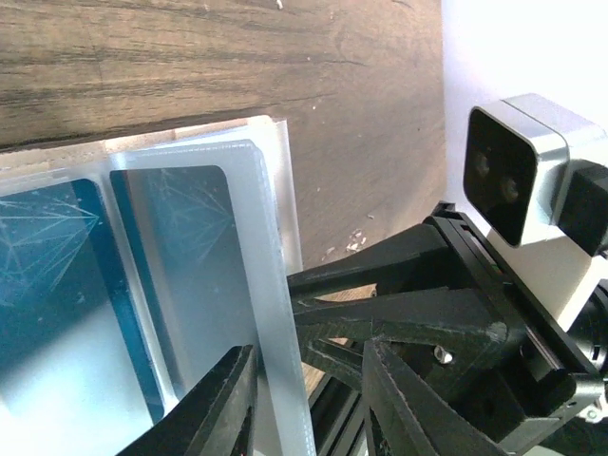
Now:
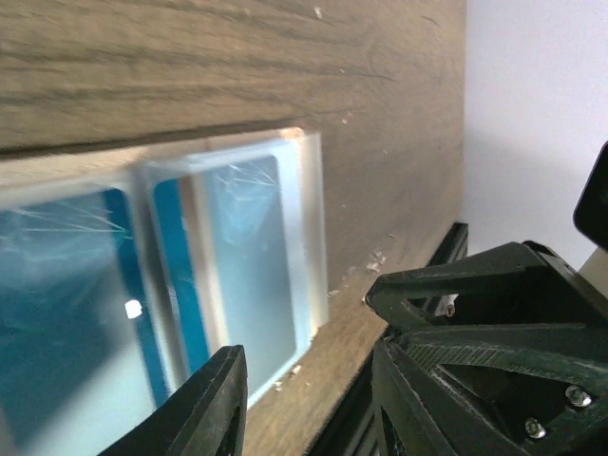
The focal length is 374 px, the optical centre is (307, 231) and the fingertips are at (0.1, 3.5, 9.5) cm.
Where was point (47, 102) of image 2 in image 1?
[14, 101]
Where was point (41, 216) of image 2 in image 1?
[15, 205]
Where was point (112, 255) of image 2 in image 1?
[85, 239]
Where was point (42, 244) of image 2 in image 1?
[19, 230]
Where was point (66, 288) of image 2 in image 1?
[43, 269]
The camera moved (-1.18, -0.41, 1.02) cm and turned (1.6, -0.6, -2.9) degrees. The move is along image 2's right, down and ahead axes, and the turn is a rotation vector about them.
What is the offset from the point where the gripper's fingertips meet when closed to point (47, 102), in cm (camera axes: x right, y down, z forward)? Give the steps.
Same point in image 1: (14, 101)
Lens distortion: small, but the parallax is too slight for a reliable depth
Depth by eye ≈ 8.5 cm
Right of the camera = (x - centre x) * depth / focal length = (47 - 307) * 8.5 / 374 = -5.9 cm
Down from the camera = (y - centre y) * depth / focal length = (102 - 231) * 8.5 / 374 = -2.9 cm
Offset = (right, down, depth) - fingertips = (-5.9, -2.9, 8.5) - (0.1, 3.5, 9.5) = (-6.0, -6.4, -1.0) cm
Would closing now pinch that exact spot? no
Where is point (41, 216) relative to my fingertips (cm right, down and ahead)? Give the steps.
Same point in image 1: (15, 205)
Lens distortion: small
With the camera's turn undone = (15, 205) rotated by (-1.6, 0.6, 2.9) degrees = (23, 201)
Disparity in x = 23 - 41 = -18 px
Pixels from centre = 23 - 307 = -284 px
Depth = (focal length * move right - pixels from centre * move ahead) / disparity = (374 * (-1.18) - (-284) * 1.02) / (-18) = (-441.32 - (-289.68)) / (-18) = -151.64 / (-18) = 8.4 cm
Right of the camera = (x - centre x) * depth / focal length = (41 - 307) * 8.4 / 374 = -6.0 cm
Down from the camera = (y - centre y) * depth / focal length = (216 - 231) * 8.4 / 374 = -0.3 cm
Offset = (right, down, depth) - fingertips = (-6.0, -0.3, 8.4) - (0.1, 3.5, 9.5) = (-6.1, -3.8, -1.1) cm
Would closing now pinch that exact spot? no
